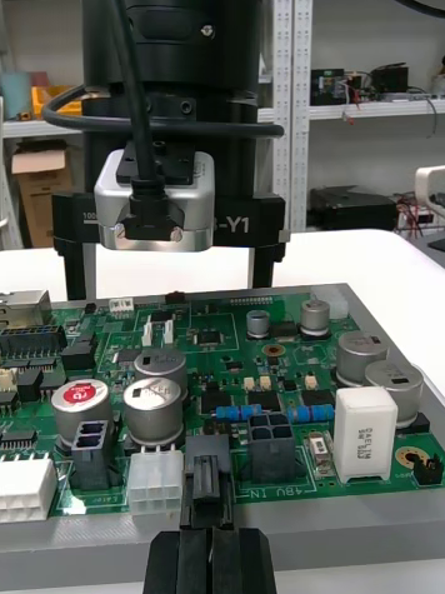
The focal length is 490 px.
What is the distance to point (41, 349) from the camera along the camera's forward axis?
21.3cm

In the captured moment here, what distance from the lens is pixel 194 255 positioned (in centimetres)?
79.4

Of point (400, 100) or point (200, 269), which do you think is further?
point (400, 100)

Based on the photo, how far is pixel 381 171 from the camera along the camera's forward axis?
278.9 cm

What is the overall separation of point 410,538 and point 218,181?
6.60 inches

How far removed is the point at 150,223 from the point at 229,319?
3.48 inches

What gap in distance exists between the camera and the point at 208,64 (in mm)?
219

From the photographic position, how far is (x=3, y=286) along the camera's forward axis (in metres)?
0.698

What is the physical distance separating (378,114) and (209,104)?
2.412 metres

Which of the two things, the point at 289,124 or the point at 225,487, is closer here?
the point at 225,487

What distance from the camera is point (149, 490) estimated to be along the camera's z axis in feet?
0.397

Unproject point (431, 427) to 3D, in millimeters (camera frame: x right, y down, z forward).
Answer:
(65, 41, 150)

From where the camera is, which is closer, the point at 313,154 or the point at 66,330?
the point at 66,330

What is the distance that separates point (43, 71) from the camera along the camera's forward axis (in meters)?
2.452

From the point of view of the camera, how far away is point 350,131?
2678mm

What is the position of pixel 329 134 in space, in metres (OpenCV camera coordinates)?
(0.572, -0.869, 2.672)

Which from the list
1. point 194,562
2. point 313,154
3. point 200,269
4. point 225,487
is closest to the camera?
point 194,562

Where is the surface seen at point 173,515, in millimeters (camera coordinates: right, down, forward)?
(-13, 56, 121)

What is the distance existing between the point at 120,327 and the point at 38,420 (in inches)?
2.92

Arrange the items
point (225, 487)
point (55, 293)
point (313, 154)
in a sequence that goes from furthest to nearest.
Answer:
1. point (313, 154)
2. point (55, 293)
3. point (225, 487)

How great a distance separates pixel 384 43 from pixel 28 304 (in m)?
2.919

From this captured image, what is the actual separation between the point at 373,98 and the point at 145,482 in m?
2.750

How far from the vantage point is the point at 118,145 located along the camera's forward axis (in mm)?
221
